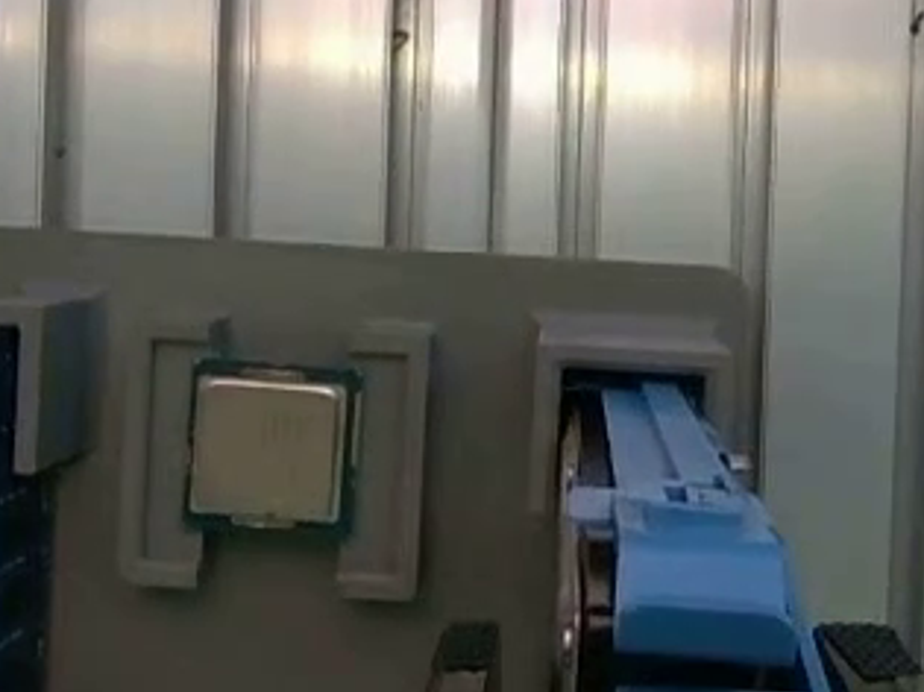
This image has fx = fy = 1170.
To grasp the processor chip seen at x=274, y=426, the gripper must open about 3.4 centimeters.
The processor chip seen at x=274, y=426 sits 24.8 centimeters from the camera.
